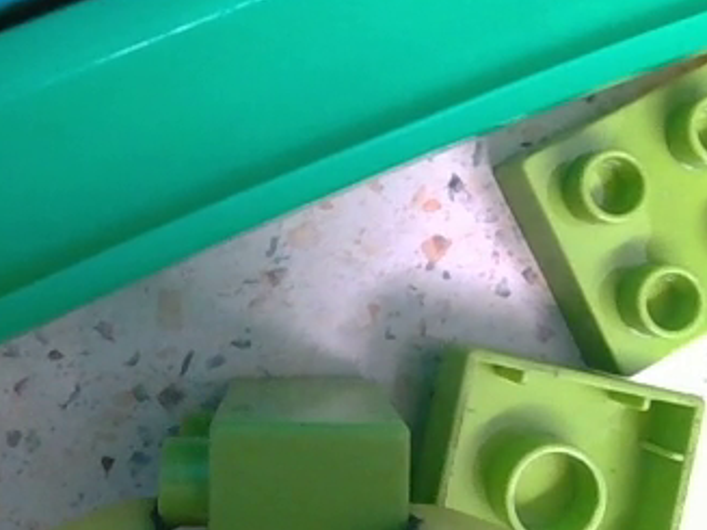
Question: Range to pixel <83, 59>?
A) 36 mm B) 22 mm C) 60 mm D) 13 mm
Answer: C

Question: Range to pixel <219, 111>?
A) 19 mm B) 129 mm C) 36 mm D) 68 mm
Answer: D

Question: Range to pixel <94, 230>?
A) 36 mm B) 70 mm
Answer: B

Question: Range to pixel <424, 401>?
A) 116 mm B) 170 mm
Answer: A

